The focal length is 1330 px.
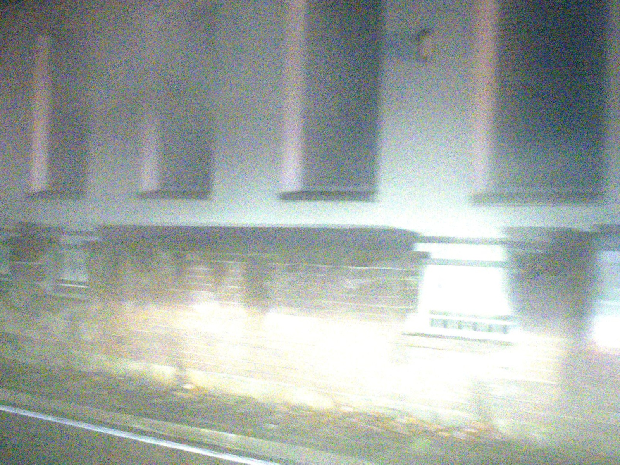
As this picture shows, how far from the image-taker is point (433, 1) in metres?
10.6

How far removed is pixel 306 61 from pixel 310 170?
97 cm

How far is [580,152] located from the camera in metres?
9.68

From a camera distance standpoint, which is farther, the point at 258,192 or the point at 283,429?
the point at 258,192

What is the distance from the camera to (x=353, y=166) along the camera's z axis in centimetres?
1154

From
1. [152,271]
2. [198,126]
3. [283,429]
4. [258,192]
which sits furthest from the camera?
[198,126]

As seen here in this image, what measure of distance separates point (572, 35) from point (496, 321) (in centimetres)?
219

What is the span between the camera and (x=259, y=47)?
12.3 m

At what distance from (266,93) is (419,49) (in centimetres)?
200

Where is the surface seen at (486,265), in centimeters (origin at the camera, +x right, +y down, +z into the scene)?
(135, 25, 1013)

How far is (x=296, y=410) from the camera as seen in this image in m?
9.71

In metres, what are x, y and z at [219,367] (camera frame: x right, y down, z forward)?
(-0.73, 1.07, 10.59)

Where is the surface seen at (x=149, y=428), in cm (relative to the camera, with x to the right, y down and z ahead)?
(-119, 144, 984)

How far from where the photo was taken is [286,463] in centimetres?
847

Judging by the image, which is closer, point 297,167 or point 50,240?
point 297,167

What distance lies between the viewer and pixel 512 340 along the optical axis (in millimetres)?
9786

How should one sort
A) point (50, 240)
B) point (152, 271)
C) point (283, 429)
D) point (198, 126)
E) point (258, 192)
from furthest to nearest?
point (50, 240) → point (198, 126) → point (258, 192) → point (152, 271) → point (283, 429)

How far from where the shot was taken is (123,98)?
46.3 ft

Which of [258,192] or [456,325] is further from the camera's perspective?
[258,192]

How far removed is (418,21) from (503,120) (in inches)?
45.4

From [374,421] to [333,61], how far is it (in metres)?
4.02

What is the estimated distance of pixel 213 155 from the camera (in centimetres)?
1319

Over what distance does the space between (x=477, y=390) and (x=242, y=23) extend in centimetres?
534
